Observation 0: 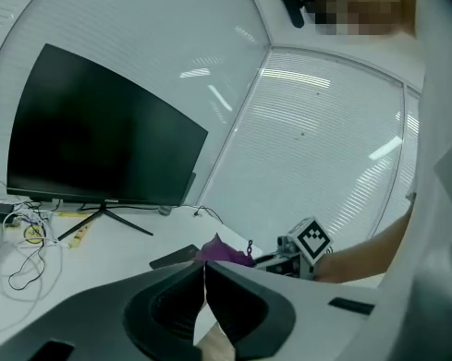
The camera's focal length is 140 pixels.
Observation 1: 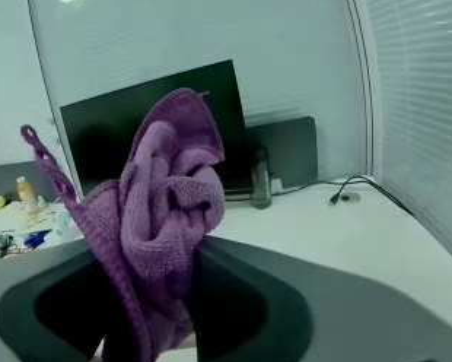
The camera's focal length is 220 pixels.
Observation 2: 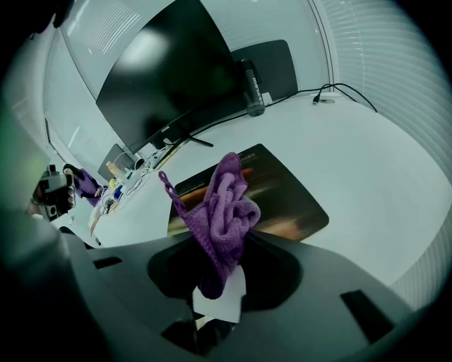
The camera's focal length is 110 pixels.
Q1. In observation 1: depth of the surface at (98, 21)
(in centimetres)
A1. 57.6 centimeters

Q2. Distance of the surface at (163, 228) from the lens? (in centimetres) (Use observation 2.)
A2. 19.0 centimeters

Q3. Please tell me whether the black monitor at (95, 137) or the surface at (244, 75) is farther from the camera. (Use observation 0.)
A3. The surface at (244, 75)

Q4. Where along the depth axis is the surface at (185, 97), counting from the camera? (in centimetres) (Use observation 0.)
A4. 62.5 centimeters

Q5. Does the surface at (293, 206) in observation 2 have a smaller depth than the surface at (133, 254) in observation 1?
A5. No

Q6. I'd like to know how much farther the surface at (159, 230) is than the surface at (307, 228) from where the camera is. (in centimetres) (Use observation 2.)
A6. 8.9 centimeters

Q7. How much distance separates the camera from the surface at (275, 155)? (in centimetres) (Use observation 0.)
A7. 93.8 centimeters

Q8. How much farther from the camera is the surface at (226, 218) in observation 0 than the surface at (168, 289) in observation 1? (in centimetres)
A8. 91.0 centimeters

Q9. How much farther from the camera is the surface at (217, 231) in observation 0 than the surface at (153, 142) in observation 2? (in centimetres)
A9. 27.6 centimeters

